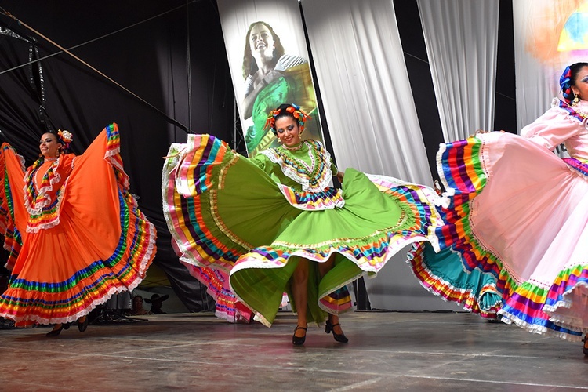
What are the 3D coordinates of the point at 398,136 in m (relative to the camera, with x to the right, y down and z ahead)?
(0.96, -0.54, 6.15)

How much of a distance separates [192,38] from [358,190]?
4.12 metres

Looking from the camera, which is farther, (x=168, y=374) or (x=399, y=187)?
(x=399, y=187)

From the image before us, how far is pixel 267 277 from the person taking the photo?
3.37 meters

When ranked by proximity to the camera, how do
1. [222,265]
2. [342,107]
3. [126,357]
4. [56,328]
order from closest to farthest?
[126,357], [222,265], [56,328], [342,107]

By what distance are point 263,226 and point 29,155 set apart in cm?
265

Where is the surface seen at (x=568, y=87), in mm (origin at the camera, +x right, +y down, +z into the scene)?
(1228, -487, 2996)

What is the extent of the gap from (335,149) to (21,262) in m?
3.33

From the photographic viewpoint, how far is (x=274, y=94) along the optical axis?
6770 mm

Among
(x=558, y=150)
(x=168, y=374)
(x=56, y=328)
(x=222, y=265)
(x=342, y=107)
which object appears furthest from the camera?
(x=342, y=107)

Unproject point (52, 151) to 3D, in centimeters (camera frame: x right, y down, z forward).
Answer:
(-161, -30, 445)

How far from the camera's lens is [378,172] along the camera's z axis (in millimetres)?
6371

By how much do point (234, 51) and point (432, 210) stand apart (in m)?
4.19

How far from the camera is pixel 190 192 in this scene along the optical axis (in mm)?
3301

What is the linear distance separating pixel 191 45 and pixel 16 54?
2.16 meters

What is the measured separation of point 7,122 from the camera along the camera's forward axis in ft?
17.0

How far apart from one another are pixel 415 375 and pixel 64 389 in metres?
1.06

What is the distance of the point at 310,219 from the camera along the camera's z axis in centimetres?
332

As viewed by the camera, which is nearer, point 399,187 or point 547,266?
point 547,266

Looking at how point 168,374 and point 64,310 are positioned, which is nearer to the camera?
point 168,374

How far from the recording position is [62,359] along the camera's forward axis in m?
2.73

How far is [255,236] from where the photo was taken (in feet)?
11.7

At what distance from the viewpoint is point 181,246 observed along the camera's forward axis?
11.3 feet
